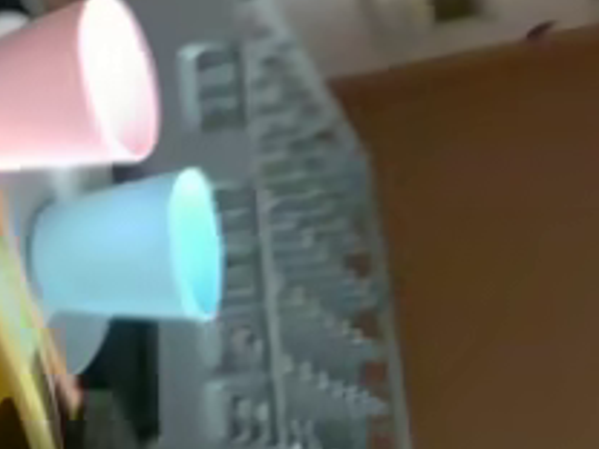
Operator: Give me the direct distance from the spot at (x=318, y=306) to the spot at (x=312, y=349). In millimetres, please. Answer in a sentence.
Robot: I'd say 36 millimeters.
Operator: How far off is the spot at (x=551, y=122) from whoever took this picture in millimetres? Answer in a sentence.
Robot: I'd say 1155 millimeters.
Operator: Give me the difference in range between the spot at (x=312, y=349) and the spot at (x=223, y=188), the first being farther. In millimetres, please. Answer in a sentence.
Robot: The spot at (x=312, y=349) is farther by 171 millimeters.
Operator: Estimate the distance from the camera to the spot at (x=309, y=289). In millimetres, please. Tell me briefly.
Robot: 741 millimeters from the camera.
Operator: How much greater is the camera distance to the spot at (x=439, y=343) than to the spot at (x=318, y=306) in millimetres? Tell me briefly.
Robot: Looks like 365 millimeters.
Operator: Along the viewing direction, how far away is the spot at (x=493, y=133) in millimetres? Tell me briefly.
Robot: Estimated at 1174 millimeters.
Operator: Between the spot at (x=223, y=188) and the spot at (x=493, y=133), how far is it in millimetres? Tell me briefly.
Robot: About 649 millimeters apart.
